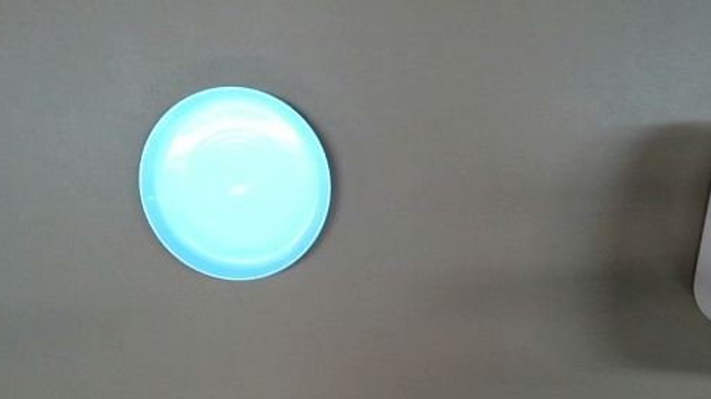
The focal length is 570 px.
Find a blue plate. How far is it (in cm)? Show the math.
Position in the image: (234, 178)
Edge pixels: (235, 87), (235, 279)
Apparent size = 279 − 87 = 192 px
Physical size ≈ 18.5 cm
Distance from the camera = focal length × physical size ÷ apparent size = 570 × 18.5 ÷ 192 = 54.9 cm
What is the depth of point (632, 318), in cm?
59.3
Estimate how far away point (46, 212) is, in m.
0.574
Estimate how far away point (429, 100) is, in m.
0.551
